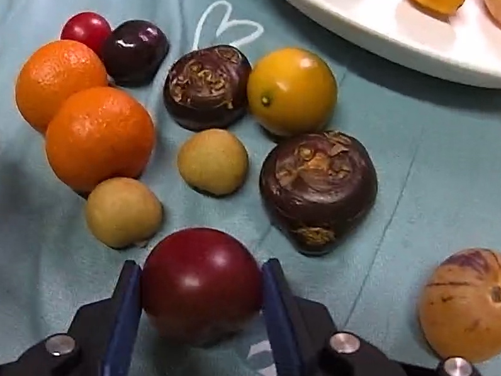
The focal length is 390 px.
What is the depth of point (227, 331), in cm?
11.8
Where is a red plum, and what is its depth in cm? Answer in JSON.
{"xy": [201, 285], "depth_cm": 11.1}
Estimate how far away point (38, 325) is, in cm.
13.6
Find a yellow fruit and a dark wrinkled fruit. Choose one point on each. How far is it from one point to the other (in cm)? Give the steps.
Yellow fruit: pixel (291, 90), depth: about 14.3 cm
Dark wrinkled fruit: pixel (318, 191), depth: about 13.1 cm
Gap across the image: about 3.8 cm
Depth gap = 14.3 - 13.1 = 1.2 cm
Total distance = sqrt(gap across the image^2 + depth gap^2) = sqrt(3.8^2 + 1.2^2) = 4.0 cm
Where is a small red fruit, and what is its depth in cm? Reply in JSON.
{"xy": [85, 30], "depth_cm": 18.9}
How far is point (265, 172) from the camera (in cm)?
14.2
